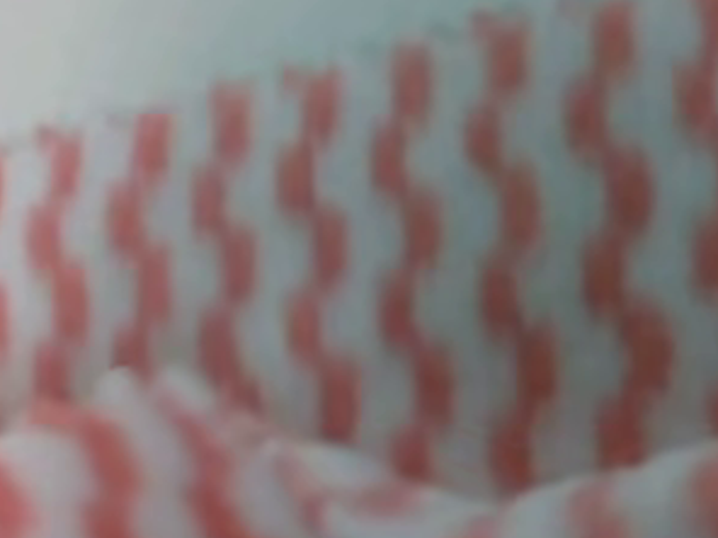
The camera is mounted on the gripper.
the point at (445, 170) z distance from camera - 7.7 in.
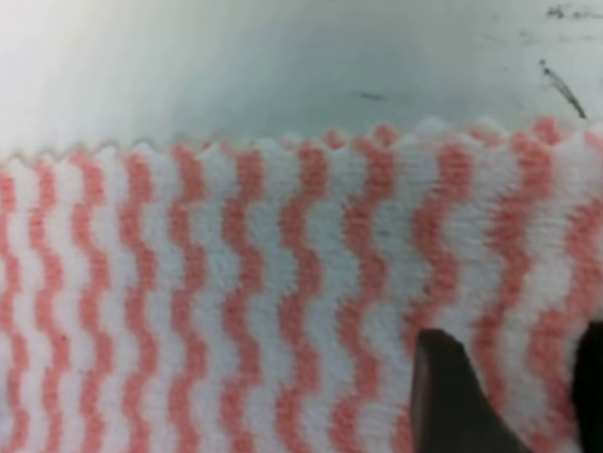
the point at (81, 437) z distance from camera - 6.3 in.
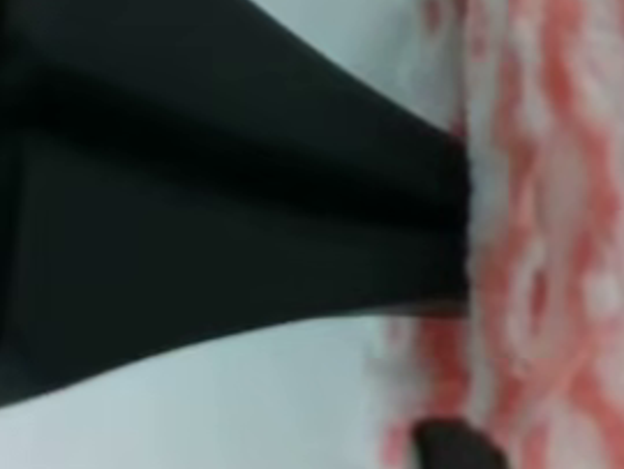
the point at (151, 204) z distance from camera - 4.9 in.
